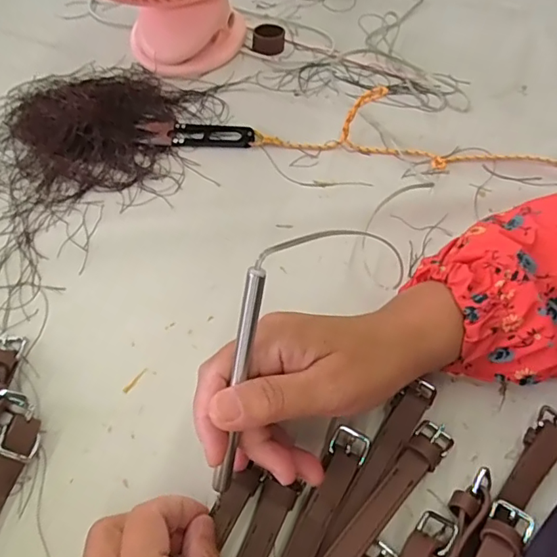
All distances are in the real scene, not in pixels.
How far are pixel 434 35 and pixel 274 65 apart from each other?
7.02 inches

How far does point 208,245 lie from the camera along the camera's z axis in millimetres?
379

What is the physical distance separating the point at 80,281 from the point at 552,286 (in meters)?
0.307

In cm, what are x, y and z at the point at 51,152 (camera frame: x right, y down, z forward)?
(-18.0, -10.0, 40.1)

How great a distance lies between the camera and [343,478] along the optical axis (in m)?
0.290

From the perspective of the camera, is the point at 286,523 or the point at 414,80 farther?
the point at 414,80

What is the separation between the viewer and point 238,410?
0.239 m

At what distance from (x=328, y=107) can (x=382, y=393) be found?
280 mm

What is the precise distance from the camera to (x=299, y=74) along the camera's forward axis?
0.472 meters

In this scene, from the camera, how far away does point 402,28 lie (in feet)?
1.665

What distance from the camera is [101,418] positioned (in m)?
0.314

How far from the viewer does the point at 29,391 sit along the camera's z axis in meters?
0.315

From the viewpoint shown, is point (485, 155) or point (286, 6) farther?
point (286, 6)

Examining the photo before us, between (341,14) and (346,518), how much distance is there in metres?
0.479

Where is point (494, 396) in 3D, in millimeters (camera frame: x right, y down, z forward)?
(140, 76, 332)

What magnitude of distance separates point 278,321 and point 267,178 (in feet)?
0.603

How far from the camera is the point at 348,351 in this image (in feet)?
0.847

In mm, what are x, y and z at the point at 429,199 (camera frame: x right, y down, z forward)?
(119, -63, 403)

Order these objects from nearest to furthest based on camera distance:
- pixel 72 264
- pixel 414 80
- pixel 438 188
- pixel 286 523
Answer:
pixel 286 523
pixel 72 264
pixel 438 188
pixel 414 80

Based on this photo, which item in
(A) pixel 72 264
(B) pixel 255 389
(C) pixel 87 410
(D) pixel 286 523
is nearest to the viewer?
(B) pixel 255 389

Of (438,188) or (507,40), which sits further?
(507,40)

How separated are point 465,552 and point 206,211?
0.276 meters

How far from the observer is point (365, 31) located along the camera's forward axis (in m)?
0.519
